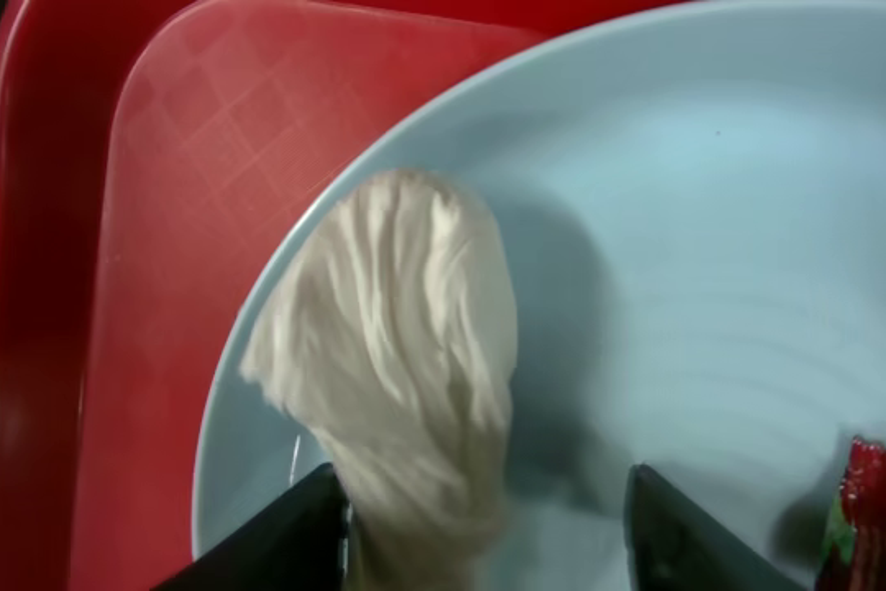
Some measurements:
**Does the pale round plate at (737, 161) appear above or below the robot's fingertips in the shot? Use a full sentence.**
In the shot, the pale round plate at (737, 161) is above the robot's fingertips.

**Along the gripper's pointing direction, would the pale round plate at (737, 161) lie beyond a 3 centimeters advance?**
No

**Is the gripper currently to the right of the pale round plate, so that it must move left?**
No

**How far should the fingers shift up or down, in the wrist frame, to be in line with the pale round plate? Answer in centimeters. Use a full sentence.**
Viewed through the wrist-mounted camera, the pale round plate is displaced vertically from the gripper's boresight by 5.5 centimeters up.

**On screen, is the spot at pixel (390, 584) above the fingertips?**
No.

